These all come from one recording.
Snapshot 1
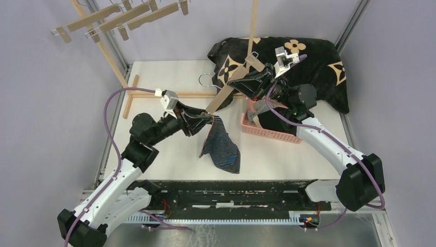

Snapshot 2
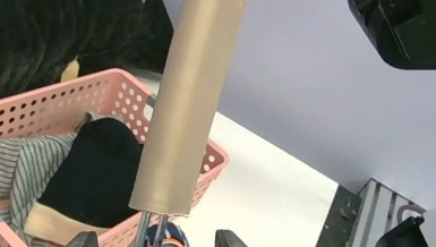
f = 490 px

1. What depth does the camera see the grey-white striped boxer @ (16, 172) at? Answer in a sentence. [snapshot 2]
The camera sees the grey-white striped boxer @ (16, 172) at a depth of 0.495 m.
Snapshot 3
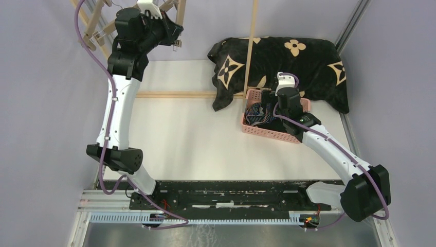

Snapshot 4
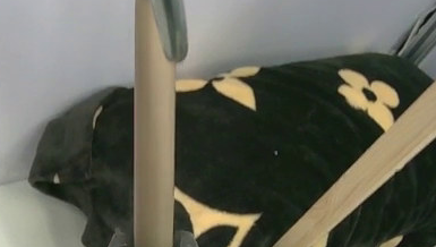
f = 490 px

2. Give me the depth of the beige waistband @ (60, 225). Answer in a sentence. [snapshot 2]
The z-distance from the camera to the beige waistband @ (60, 225) is 0.474 m.
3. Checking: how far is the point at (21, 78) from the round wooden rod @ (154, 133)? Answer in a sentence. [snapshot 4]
The direct distance between the point at (21, 78) and the round wooden rod @ (154, 133) works out to 0.463 m.
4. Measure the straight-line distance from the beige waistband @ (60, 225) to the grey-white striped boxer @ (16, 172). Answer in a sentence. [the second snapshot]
The straight-line distance between the beige waistband @ (60, 225) and the grey-white striped boxer @ (16, 172) is 0.077 m.
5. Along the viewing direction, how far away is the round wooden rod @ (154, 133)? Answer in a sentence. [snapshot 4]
Looking through the camera, the round wooden rod @ (154, 133) is about 0.118 m away.
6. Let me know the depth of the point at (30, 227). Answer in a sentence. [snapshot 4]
The depth of the point at (30, 227) is 0.613 m.
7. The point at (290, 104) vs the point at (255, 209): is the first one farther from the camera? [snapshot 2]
yes
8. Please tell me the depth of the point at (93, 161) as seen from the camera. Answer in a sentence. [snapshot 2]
The picture puts the point at (93, 161) at a depth of 0.506 m.
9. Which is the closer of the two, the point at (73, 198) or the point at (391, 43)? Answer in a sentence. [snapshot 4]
Of the point at (73, 198) and the point at (391, 43), the shallower in depth is the point at (73, 198).
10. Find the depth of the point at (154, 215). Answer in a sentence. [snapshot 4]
The distance between the lens and the point at (154, 215) is 0.117 m.
